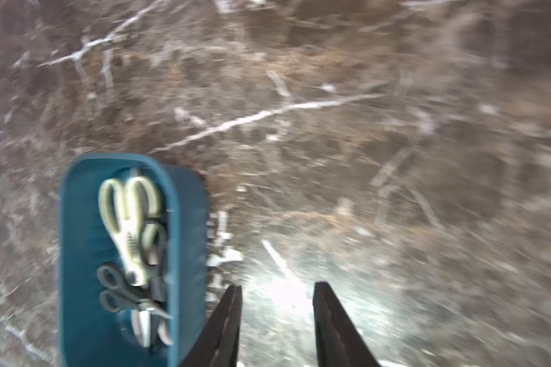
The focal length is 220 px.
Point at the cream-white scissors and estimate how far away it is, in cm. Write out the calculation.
Pixel: (123, 215)
Endpoints: (127, 181), (138, 285)
Apparent span = √((138 − 127)² + (285 − 181)²) = 105 px
True span ≈ 11.4 cm
Distance from the camera = focal length × true span ÷ apparent span = 220 × 11.4 ÷ 105 = 23.9 cm
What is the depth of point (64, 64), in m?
0.338
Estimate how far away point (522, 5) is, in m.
0.163
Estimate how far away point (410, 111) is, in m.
0.187
